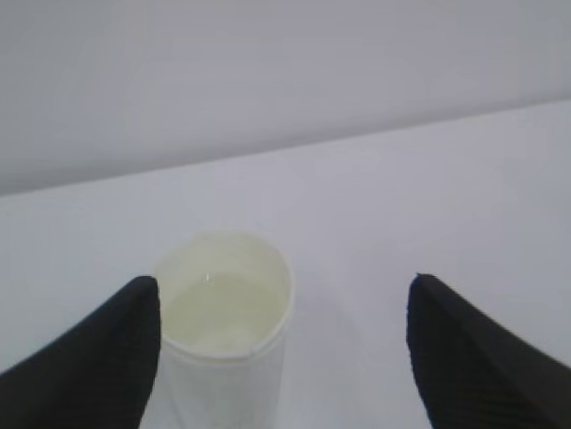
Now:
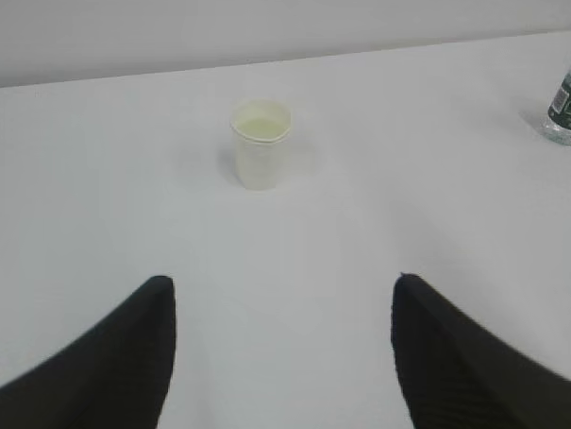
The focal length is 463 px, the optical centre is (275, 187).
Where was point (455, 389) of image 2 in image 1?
on the gripper
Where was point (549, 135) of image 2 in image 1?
out of view
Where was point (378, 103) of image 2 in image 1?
[430, 228]
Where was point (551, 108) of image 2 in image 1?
out of view
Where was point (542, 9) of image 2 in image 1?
out of view
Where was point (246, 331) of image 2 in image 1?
out of view
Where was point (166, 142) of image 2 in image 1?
[32, 348]
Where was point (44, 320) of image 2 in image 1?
out of view
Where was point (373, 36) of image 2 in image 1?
[388, 129]
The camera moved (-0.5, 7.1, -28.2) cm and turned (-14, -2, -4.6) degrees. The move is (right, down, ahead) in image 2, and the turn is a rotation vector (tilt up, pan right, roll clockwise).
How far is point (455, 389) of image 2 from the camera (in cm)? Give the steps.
Same point in image 1: it moves with the camera, so can't triangulate
Estimated depth ≈ 8.4 cm
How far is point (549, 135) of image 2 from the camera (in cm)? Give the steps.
Same point in image 1: out of view, so can't triangulate
Estimated depth ≈ 61.8 cm
